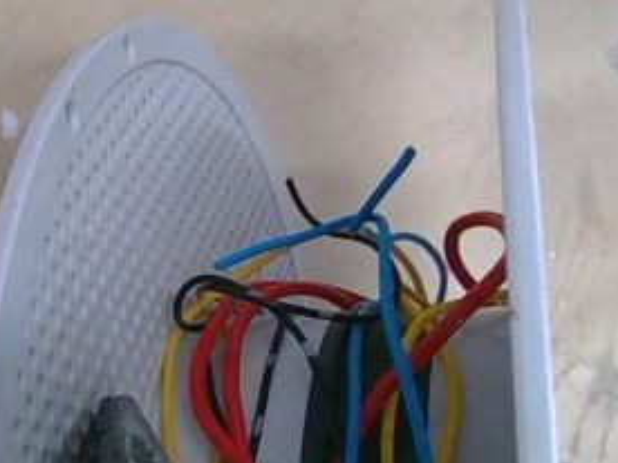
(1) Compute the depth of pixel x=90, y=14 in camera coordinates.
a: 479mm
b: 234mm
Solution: b: 234mm
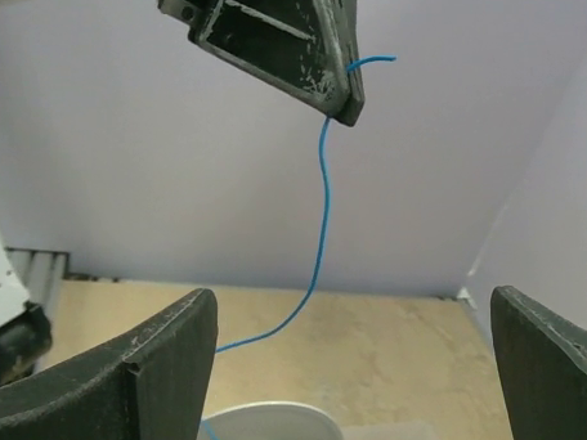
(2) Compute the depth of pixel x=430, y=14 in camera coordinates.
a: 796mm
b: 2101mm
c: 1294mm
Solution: a: 796mm
